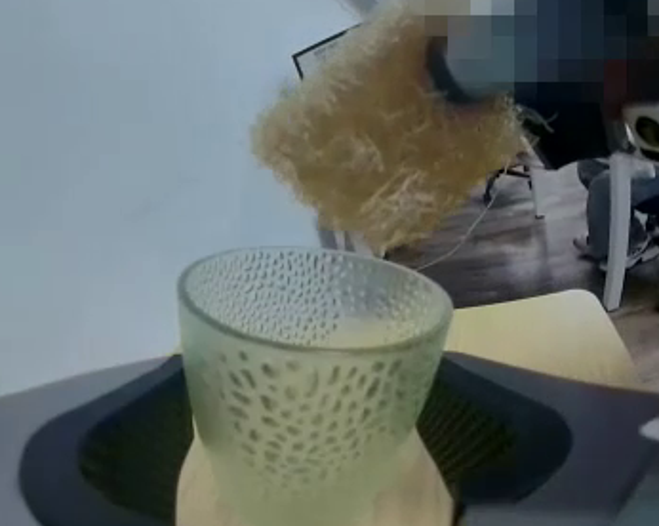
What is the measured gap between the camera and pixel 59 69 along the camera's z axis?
0.901ft

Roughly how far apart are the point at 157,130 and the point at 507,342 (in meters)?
0.64

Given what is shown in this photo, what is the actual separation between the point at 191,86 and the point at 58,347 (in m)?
0.60

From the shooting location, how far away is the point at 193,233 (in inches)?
21.04

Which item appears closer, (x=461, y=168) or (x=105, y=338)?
(x=461, y=168)

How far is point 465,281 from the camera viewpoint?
4.852 feet

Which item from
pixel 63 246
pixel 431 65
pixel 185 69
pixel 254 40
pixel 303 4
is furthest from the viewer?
pixel 303 4

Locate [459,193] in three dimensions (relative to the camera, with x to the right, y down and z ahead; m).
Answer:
(0.044, -0.022, 0.090)

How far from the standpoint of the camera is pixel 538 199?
5.243 ft

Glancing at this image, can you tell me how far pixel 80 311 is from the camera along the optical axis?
0.33m

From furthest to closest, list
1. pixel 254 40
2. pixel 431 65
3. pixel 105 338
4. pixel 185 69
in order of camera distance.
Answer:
pixel 254 40 → pixel 185 69 → pixel 105 338 → pixel 431 65

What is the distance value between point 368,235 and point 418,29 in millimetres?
64

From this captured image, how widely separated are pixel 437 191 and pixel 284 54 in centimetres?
125.5

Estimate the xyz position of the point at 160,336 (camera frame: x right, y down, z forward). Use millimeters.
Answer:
(-287, 136, 448)

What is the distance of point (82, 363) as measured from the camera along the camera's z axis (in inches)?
12.67

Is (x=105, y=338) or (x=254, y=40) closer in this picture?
(x=105, y=338)

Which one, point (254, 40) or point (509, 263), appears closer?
point (254, 40)

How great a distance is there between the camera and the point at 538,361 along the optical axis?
0.774 ft

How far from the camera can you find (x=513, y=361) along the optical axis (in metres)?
0.25

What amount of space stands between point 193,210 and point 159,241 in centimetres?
10.7

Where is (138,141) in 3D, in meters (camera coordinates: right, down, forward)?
(-0.351, -0.214, 0.424)

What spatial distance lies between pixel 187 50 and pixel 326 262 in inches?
29.30

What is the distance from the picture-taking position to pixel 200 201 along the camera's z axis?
0.56 metres
